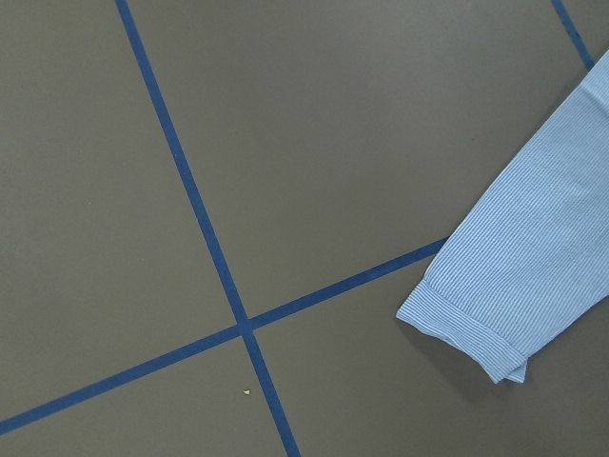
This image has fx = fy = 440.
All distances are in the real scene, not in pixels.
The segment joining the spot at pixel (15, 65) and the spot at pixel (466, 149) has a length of 420 millimeters.
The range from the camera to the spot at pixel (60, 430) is 356 millimeters.
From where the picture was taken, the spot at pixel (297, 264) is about 386 millimeters away.
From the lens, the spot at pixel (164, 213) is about 387 millimeters away.
